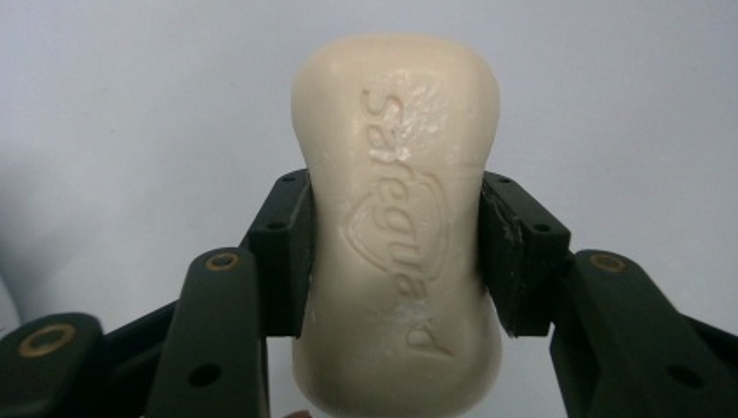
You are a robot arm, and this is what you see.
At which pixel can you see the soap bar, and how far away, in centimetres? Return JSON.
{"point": [399, 218], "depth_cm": 8.8}
